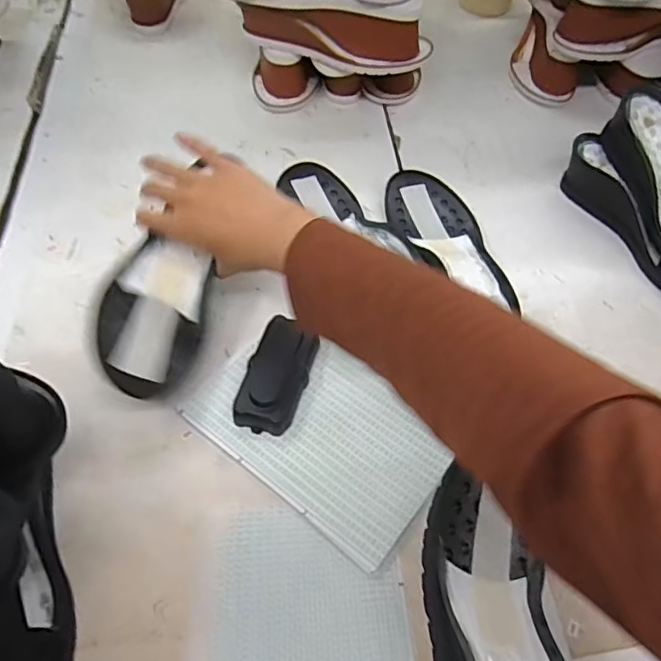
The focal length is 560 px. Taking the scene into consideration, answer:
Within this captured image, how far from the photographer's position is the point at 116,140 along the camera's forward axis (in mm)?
679

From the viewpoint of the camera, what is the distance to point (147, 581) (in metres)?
0.40

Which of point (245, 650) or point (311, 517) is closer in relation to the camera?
point (245, 650)

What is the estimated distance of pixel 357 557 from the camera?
413 mm

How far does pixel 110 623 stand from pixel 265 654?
0.11 m

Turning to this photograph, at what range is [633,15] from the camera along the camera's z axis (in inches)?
26.75

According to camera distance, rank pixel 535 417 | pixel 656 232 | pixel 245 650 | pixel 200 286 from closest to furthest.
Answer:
pixel 535 417 < pixel 245 650 < pixel 200 286 < pixel 656 232

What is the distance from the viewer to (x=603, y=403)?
262 mm

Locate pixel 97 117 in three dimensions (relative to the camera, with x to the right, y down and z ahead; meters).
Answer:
(-0.286, -0.261, 0.701)

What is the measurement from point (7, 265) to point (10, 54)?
1.259ft

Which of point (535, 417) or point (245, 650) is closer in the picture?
point (535, 417)

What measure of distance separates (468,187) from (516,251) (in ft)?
0.34

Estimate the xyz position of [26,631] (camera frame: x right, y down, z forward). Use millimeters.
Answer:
(-194, 193, 369)

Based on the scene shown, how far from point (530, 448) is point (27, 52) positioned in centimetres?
82.9

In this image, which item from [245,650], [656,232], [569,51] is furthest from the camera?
[569,51]

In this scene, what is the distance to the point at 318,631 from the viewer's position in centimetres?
39.2

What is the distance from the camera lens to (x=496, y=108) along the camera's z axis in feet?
2.43

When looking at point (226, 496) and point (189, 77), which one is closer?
point (226, 496)

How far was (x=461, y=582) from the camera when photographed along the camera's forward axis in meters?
0.33

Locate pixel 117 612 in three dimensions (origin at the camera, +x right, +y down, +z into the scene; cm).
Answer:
(-14.5, 19.4, 39.2)

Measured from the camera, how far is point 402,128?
0.72 m

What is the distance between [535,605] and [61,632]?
30.9 centimetres

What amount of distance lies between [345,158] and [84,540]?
0.50 m
